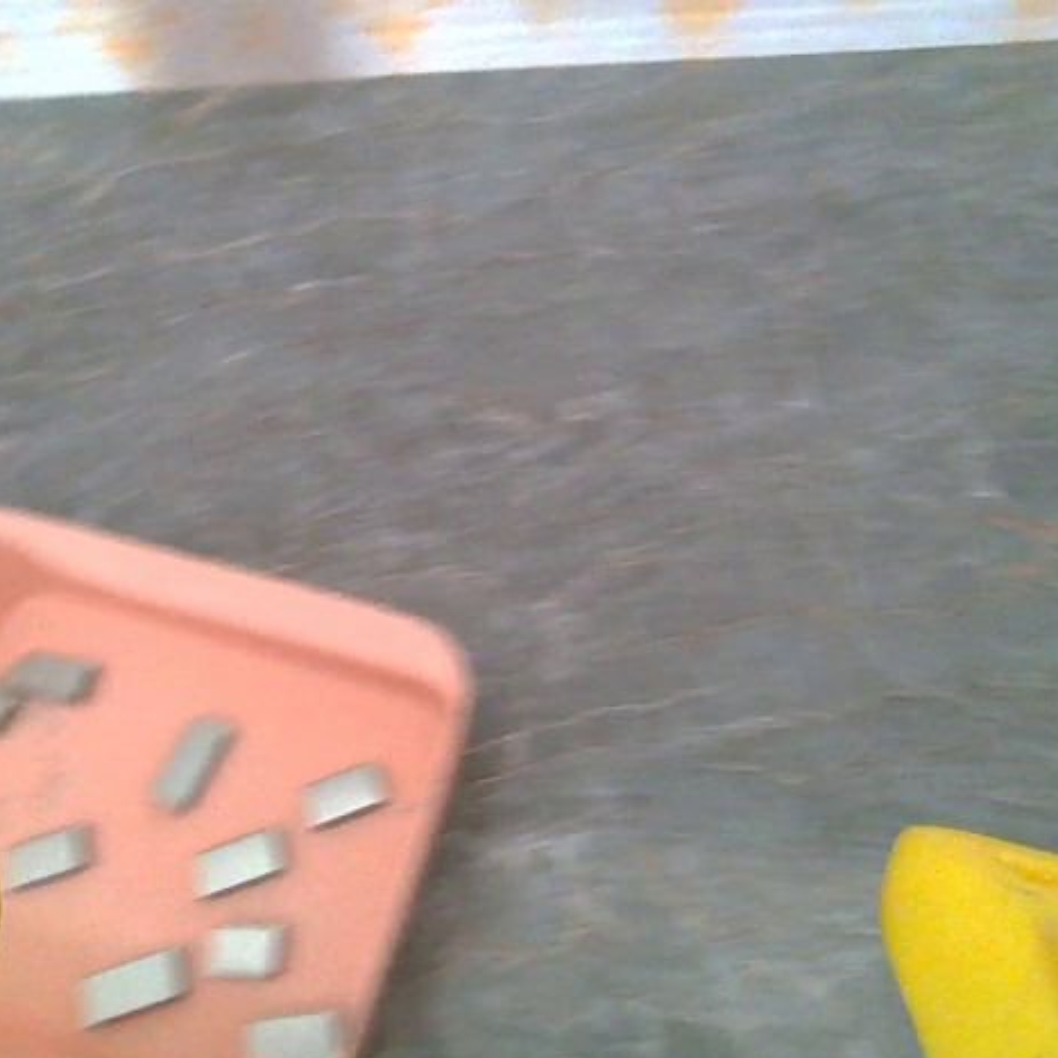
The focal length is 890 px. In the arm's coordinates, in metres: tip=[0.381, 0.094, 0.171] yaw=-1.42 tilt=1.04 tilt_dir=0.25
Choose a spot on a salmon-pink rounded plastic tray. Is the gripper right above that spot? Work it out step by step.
Salmon-pink rounded plastic tray: at (329, 680)
Going straight down, the gripper lands at: (537, 1011)
Gap right in the picture ≈ -0.058 m
Gap up in the picture ≈ 0.091 m
Picture right, in the arm's axes = (cos(yaw), sin(yaw)) = (cos(-1.42), sin(-1.42)) = (0.150, -0.989)
Picture up, in the arm's axes = (-sin(yaw), cos(yaw)) = (0.989, 0.150)
Move = gap right · picture right + gap up · picture up = -0.058 · (0.150, -0.989) + 0.091 · (0.989, 0.150) = (0.081, 0.071) m
Goal = tip + move = (0.381, 0.094) + (0.081, 0.071) = (0.462, 0.165) m
Length of the move = √(0.081² + 0.071²) = 0.108 m
Lined up (within 0.02 m)? 0.108 ≥ 0.02, so no
